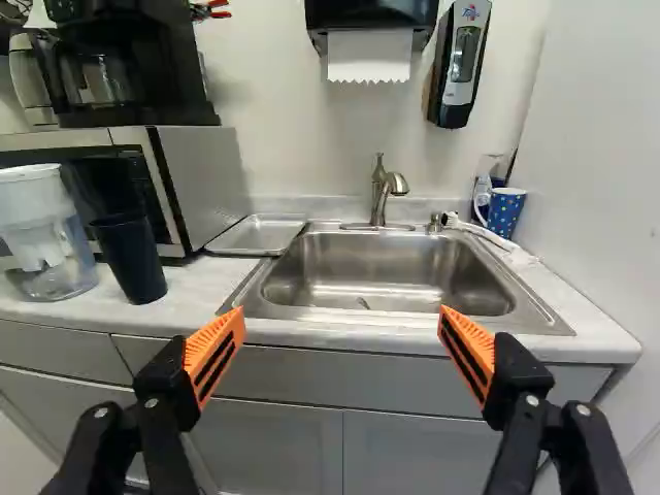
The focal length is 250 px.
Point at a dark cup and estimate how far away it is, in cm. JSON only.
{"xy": [125, 236], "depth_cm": 41.6}
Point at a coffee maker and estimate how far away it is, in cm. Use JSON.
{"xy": [120, 59], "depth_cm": 54.7}
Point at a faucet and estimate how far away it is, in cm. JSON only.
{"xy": [395, 183], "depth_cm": 60.5}
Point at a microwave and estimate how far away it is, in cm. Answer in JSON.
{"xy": [177, 172], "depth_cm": 55.5}
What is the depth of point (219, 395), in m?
0.51
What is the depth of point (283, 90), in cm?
79.1
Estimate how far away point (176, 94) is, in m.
0.58
